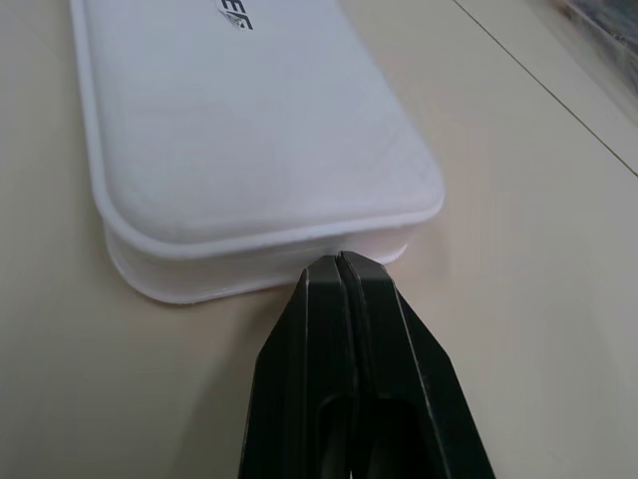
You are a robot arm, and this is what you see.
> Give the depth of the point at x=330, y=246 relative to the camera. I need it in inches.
4 in
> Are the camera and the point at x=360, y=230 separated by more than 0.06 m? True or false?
true
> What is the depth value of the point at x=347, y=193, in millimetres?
92 mm
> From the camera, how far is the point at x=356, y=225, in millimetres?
91 mm
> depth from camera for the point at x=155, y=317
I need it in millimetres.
92 mm
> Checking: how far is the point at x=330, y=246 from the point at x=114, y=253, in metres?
0.05 m
